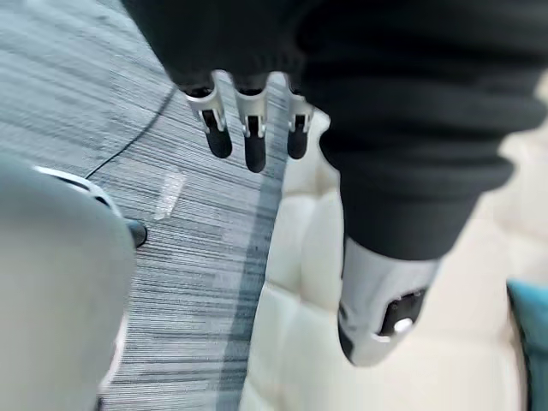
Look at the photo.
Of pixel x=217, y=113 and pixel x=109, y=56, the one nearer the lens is pixel x=217, y=113.
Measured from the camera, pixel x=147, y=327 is fifty-six centimetres away.
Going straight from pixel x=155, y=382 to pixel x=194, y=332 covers twelve centimetres.
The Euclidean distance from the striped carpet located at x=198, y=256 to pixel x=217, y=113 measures fifty-two centimetres.
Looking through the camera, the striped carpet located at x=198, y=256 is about sixty-one centimetres away.
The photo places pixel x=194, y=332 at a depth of fifty-nine centimetres.
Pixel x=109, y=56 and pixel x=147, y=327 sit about fifty-eight centimetres from each other.
